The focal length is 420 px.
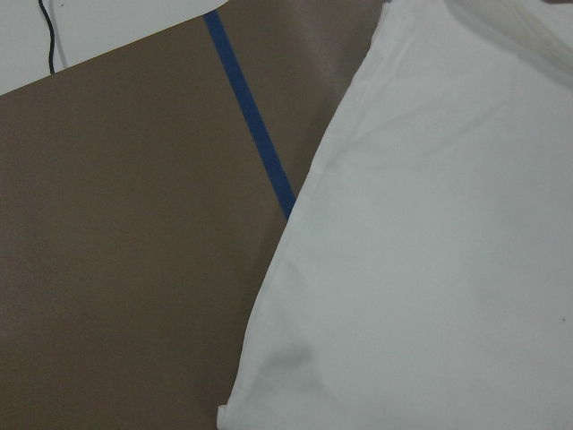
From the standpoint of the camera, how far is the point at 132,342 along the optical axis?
0.244 m

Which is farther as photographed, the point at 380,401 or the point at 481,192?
the point at 481,192

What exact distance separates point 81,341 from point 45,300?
36mm

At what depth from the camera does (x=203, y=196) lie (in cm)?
26.0

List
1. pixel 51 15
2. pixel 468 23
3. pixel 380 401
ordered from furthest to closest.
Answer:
pixel 51 15
pixel 468 23
pixel 380 401

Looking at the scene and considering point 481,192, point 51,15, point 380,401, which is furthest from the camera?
point 51,15

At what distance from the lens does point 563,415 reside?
0.213 meters

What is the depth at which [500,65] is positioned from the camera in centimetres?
26.3

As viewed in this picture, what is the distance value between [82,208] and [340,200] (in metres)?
0.163

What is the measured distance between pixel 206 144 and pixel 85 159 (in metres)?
0.081

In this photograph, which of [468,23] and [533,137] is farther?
[468,23]

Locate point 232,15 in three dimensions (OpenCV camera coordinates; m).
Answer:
(-0.038, -0.139, 0.287)

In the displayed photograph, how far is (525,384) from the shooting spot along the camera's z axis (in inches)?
8.58

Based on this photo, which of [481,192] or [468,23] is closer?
[481,192]

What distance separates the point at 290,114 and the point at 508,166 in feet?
0.445

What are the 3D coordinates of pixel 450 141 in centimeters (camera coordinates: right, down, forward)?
(10.0, -4.7, 25.4)

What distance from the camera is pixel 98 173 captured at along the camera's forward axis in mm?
270

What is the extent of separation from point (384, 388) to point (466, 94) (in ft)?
0.599

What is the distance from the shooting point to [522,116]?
25.3 cm

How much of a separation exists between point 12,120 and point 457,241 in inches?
11.80

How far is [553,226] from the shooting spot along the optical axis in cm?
23.6

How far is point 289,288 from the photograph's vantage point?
0.793 ft

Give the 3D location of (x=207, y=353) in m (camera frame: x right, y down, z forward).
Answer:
(-0.045, 0.078, 0.238)
